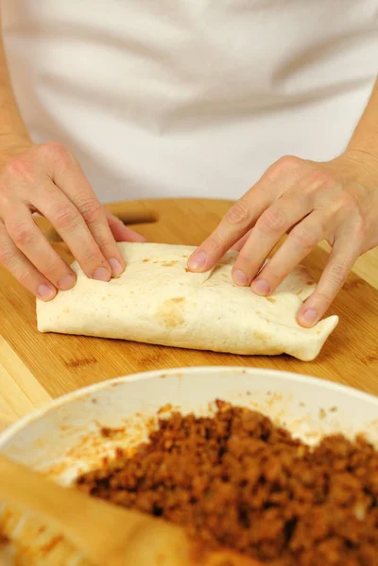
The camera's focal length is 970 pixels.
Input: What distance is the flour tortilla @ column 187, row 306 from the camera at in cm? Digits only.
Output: 60.9
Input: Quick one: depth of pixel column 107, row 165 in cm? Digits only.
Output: 79.0
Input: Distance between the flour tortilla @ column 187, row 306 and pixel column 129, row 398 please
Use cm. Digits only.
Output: 9.0
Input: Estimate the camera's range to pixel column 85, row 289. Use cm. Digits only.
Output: 63.1
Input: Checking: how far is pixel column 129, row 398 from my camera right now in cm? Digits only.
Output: 54.1
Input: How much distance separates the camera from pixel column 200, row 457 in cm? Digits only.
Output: 51.8
